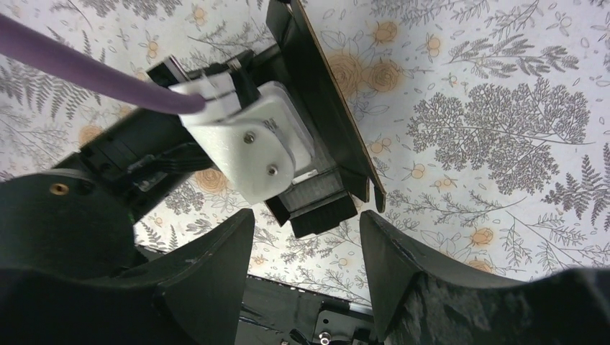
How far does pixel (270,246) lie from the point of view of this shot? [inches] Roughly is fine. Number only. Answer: 14
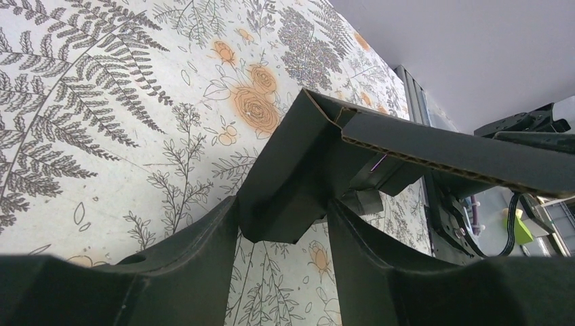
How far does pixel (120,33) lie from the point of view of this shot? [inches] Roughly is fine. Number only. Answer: 7
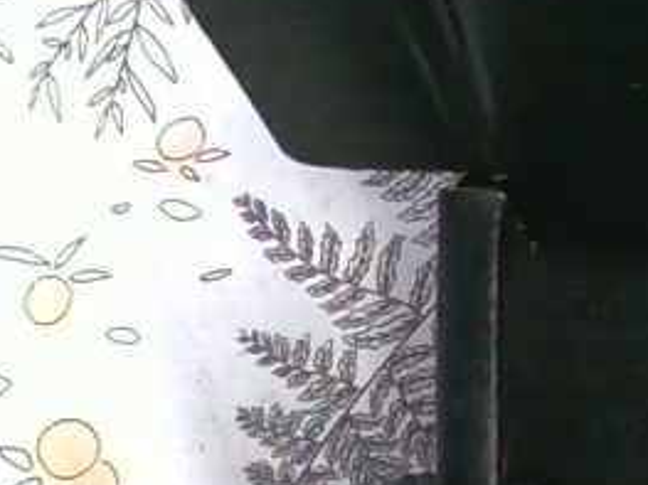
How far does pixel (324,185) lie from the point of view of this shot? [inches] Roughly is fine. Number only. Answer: 6
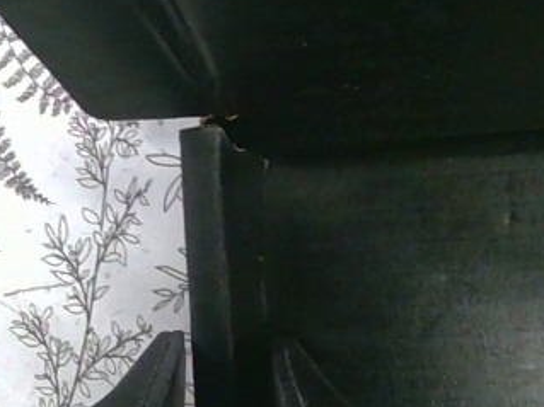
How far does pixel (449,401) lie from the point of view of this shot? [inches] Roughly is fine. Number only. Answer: 6
